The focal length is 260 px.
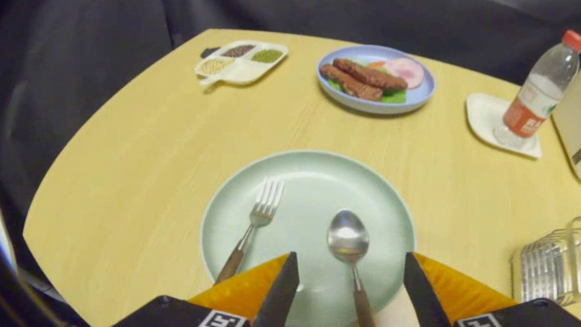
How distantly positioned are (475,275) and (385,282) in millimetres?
100

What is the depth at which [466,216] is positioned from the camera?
24.0 centimetres

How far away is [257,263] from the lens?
9.12 inches

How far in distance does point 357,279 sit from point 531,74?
0.353 m

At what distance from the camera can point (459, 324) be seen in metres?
0.055

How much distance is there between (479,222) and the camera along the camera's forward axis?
0.231 metres

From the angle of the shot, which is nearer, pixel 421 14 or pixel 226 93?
pixel 226 93

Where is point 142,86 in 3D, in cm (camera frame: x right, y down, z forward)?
(-33.4, -17.3, 46.9)

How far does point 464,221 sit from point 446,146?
0.128 m

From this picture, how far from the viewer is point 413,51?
546 millimetres

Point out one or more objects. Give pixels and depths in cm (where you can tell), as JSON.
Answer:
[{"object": "wire cutlery holder", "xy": [569, 262]}, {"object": "pale green round plate", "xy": [318, 189], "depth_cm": 28.1}, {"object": "spoon", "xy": [356, 286], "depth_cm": 20.5}, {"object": "fork", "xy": [257, 218], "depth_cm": 26.2}]

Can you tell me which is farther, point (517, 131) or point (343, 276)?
point (517, 131)

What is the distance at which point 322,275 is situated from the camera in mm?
220

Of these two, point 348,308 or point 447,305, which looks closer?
point 447,305

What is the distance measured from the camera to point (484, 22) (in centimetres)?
38.8

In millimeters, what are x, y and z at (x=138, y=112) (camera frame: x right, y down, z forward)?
(-292, -96, 410)

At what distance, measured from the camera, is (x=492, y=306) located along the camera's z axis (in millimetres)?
64
